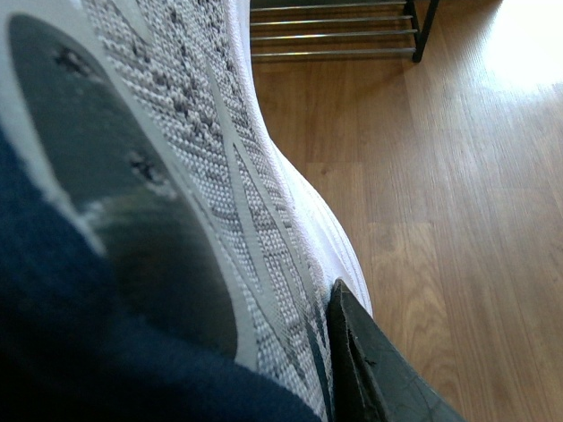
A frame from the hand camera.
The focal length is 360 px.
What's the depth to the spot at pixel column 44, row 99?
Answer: 4.7 cm
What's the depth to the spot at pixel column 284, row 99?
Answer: 75.2 cm
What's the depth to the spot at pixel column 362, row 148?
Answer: 67.4 cm
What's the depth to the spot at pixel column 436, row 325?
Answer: 51.1 cm
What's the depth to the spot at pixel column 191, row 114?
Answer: 6.9 cm
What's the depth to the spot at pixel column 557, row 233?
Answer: 56.6 cm
